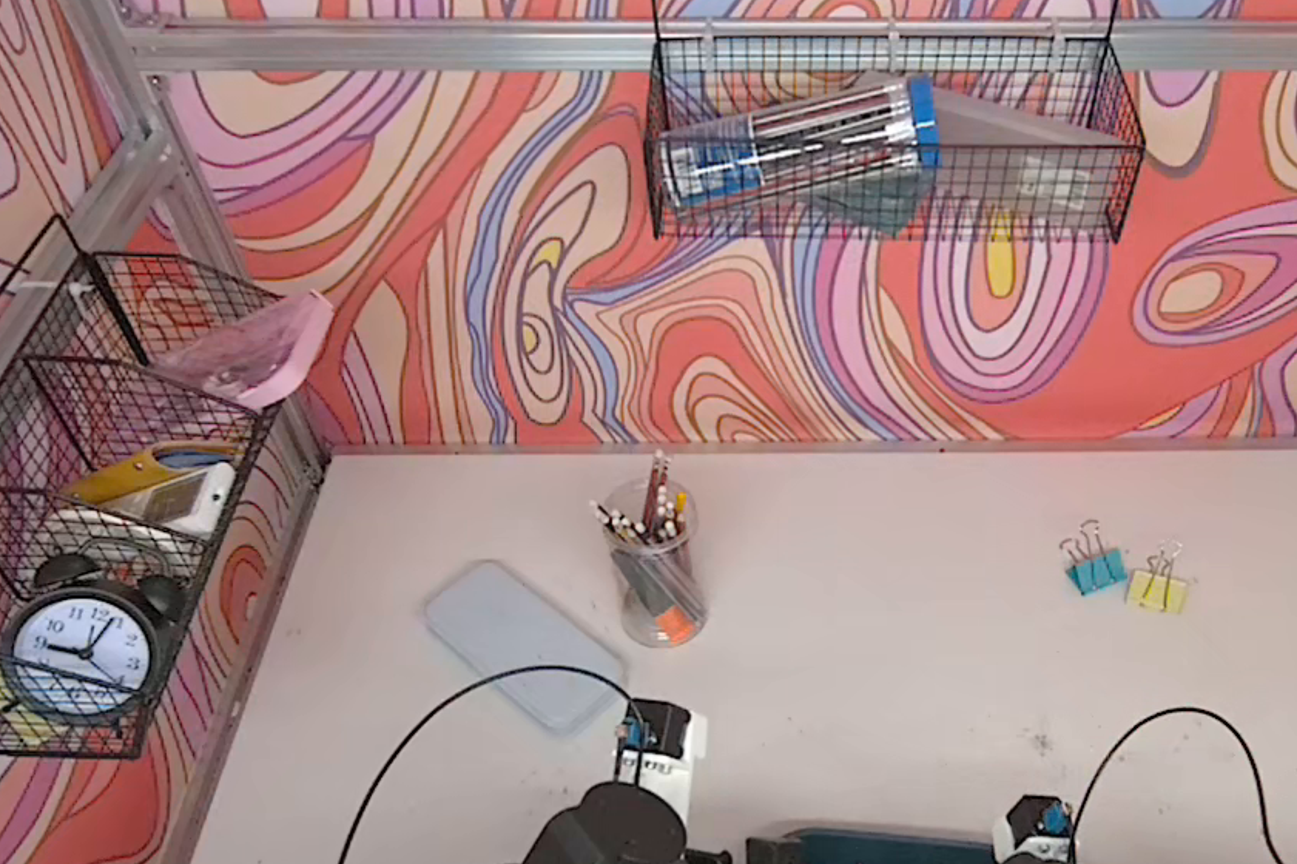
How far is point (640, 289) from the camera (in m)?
1.117
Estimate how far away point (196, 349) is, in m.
0.880
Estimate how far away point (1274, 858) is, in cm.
57.8
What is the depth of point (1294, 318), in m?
1.145
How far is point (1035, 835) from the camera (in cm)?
71.0
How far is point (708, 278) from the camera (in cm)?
110.0
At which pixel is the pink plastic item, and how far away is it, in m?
(258, 358), 0.786 m
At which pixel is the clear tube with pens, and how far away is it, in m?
(870, 135), 0.797 m
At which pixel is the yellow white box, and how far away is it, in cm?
(188, 486), 75.6 cm
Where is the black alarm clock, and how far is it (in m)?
(85, 651), 0.687 m
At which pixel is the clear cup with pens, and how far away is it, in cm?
(648, 534), 94.8 cm
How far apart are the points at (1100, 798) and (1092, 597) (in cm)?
40.7
